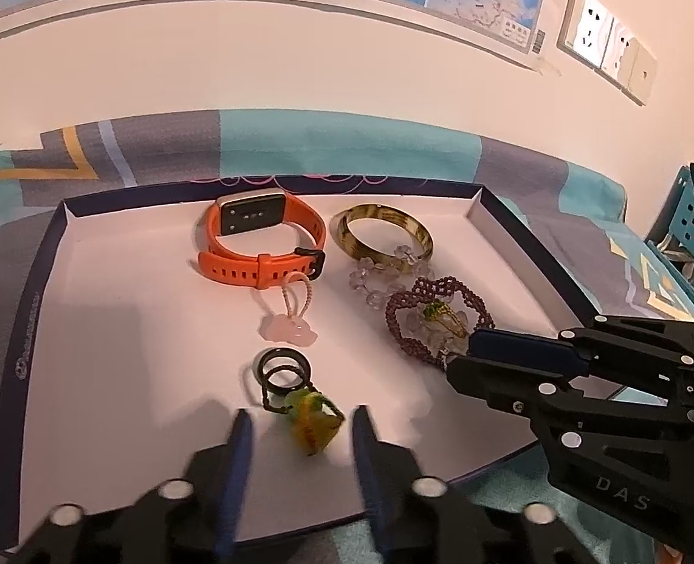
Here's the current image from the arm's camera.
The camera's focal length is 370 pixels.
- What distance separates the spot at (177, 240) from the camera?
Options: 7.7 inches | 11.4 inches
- 7.7 inches
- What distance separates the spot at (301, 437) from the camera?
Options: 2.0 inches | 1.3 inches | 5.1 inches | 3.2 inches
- 5.1 inches
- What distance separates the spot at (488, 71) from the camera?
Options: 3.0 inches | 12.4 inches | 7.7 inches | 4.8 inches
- 12.4 inches
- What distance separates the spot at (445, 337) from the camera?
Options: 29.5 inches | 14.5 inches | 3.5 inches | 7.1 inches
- 7.1 inches
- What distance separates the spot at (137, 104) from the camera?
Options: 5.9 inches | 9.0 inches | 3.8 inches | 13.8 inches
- 9.0 inches
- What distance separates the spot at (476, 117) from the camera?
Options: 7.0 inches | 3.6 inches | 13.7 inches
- 13.7 inches
